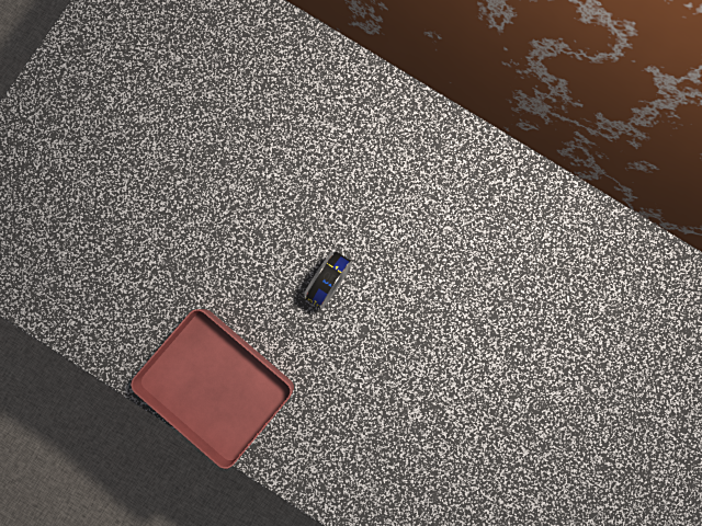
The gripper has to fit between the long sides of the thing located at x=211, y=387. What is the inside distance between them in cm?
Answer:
15.1 cm
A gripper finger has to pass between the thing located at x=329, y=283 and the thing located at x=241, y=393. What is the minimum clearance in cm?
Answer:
11.1 cm
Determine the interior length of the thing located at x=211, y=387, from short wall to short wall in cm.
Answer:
19.1 cm
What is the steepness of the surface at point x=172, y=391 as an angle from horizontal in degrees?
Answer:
0°
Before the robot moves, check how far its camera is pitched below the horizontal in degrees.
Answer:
85°
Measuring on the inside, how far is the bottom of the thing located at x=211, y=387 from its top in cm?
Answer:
3.5 cm
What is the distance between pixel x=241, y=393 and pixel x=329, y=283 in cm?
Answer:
23.0 cm
